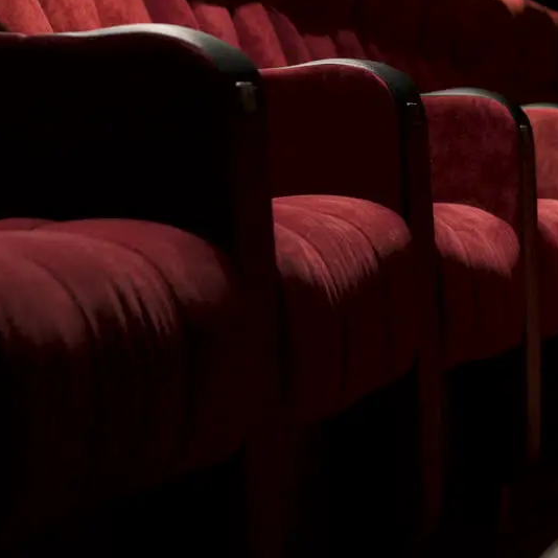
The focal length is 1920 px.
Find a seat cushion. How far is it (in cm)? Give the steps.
Position in the image: (107, 358)
Edges: (98, 219), (115, 495)
Size in the image = √((115 − 98)² + (495 − 219)²) = 277 px
Actual size ≈ 24.0 cm
Depth = focal length × actual size / size in the image = 1920 × 24.0 / 277 = 166.4 cm
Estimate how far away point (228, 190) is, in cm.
179.2
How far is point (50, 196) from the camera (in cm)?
187.5
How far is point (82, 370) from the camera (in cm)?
163.5
